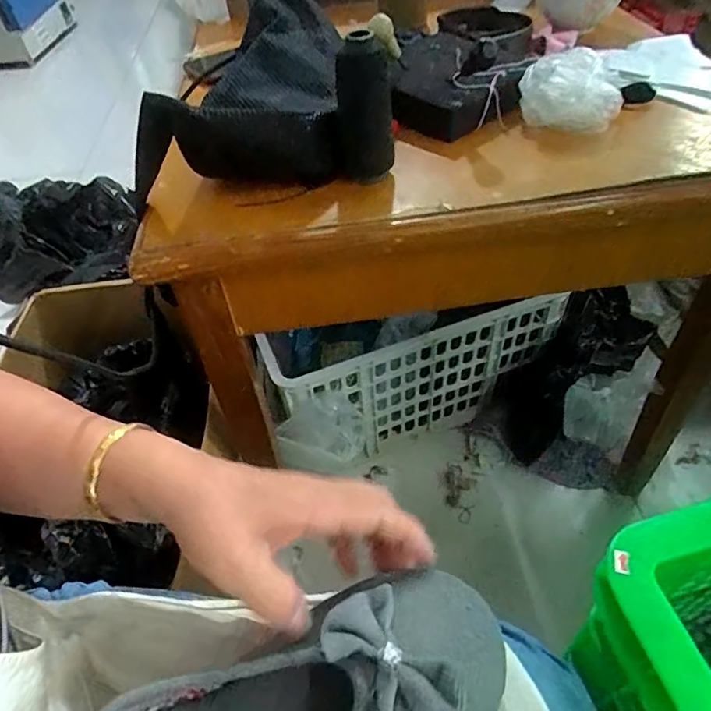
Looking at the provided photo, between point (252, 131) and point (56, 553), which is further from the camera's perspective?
point (56, 553)

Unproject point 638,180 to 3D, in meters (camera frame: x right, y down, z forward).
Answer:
(0.240, -0.149, 0.448)

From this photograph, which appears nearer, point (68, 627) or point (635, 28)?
point (68, 627)

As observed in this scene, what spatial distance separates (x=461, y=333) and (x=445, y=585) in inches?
20.95

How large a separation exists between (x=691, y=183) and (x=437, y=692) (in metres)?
0.449

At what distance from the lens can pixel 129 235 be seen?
1.278 metres

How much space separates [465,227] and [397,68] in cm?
22.9

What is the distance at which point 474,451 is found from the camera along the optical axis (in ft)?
3.056

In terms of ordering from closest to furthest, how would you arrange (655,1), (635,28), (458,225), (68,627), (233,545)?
(233,545) < (68,627) < (458,225) < (635,28) < (655,1)

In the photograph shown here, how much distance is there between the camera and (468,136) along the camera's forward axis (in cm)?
50.6

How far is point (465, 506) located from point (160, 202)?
2.165 feet

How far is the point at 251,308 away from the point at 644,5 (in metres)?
1.117

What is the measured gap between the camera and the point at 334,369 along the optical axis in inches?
28.68

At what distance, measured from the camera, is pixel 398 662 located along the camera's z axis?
247mm

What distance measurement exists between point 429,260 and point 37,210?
1329 mm

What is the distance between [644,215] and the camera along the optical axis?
1.500 feet

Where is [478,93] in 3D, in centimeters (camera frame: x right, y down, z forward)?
(11.9, -25.3, 51.0)

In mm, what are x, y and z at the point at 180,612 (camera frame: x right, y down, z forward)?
(-117, 171, 352)

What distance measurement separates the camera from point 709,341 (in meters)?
0.624

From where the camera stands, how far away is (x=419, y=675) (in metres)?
0.241

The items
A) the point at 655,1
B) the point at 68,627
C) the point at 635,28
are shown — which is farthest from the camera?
the point at 655,1

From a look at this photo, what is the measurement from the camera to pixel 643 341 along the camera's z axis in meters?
0.874

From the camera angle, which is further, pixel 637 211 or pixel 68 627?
pixel 637 211
